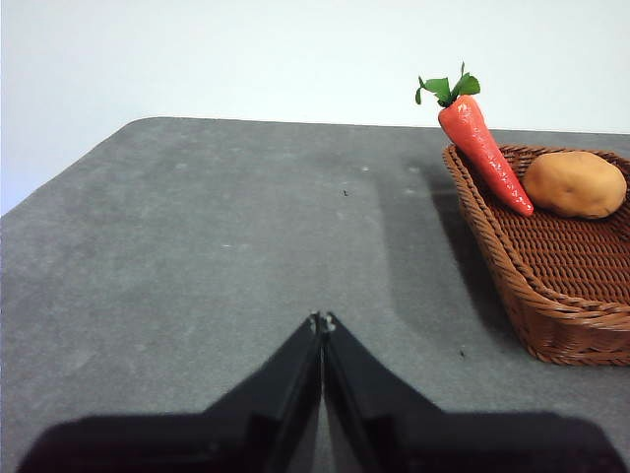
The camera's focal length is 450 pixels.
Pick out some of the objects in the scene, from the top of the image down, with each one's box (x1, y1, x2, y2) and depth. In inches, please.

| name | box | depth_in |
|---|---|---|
| red carrot | [415, 64, 534, 216] | 17.9 |
| brown wicker basket | [443, 145, 630, 366] | 13.9 |
| brown potato | [523, 152, 627, 219] | 16.7 |

